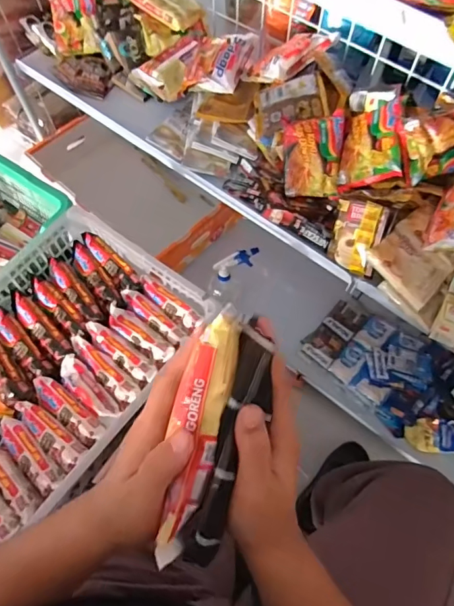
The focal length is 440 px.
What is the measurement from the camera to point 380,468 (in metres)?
0.673

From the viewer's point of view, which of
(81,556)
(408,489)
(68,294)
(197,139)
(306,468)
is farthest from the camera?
(306,468)

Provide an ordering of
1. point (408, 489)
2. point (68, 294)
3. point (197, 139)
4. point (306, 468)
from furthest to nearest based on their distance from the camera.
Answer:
point (306, 468), point (197, 139), point (68, 294), point (408, 489)

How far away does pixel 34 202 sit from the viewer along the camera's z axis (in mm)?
830

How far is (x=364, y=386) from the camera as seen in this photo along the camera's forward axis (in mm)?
1000

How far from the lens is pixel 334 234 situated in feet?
2.358

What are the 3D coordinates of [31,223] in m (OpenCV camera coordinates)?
(-0.376, -0.153, 0.846)

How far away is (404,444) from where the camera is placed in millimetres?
983

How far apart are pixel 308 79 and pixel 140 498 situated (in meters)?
0.705

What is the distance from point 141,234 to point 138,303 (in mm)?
655

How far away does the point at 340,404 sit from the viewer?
1030 mm

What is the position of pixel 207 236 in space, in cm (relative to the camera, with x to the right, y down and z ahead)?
(-5.1, -17.1, 111.9)

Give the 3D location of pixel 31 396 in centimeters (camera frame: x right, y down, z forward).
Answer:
(-28.6, 13.6, 64.2)

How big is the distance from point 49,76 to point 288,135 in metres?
0.598

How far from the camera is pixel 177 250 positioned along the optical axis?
1053mm

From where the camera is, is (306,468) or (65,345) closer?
(65,345)

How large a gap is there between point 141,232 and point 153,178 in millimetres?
160

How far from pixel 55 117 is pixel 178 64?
1.774 ft

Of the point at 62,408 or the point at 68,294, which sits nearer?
the point at 62,408

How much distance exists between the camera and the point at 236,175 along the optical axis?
0.812 m

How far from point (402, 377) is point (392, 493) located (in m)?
0.410

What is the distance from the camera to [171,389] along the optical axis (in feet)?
0.953

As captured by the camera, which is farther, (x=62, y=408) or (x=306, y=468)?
(x=306, y=468)
